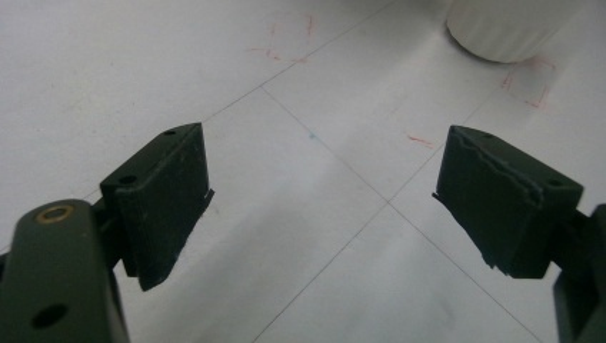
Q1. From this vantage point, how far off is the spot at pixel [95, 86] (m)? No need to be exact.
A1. ~0.16 metres

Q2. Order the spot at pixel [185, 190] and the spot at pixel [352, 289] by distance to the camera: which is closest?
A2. The spot at pixel [185, 190]

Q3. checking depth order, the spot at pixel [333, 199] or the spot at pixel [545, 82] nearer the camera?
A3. The spot at pixel [333, 199]

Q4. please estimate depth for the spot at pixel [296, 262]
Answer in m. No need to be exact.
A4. ~0.13 metres

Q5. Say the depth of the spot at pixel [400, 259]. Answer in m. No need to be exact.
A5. ~0.13 metres

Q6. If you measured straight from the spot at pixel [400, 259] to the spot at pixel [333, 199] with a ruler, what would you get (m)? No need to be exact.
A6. ~0.04 metres

